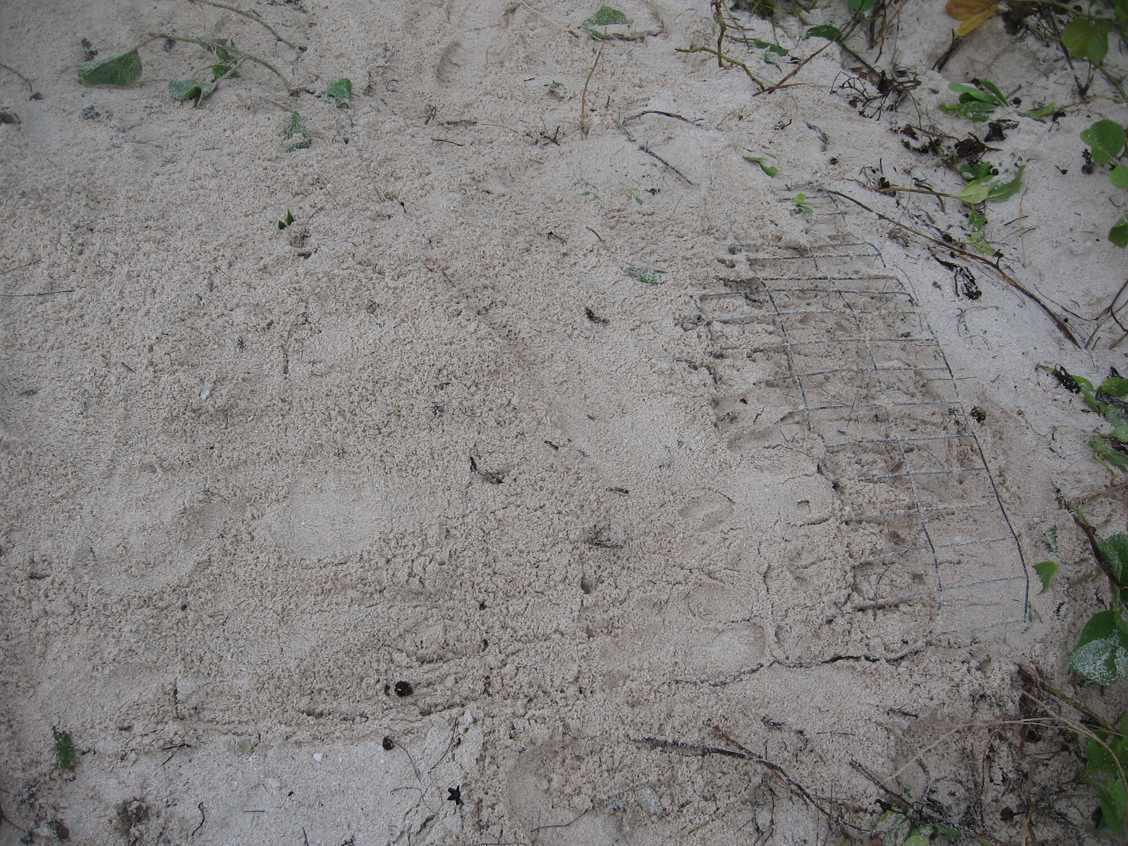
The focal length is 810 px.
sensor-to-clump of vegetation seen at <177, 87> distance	38.0 inches
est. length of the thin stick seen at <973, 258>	14.1 inches
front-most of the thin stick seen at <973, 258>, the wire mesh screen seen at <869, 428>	The wire mesh screen
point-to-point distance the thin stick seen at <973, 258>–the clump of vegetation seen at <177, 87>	38.8 inches
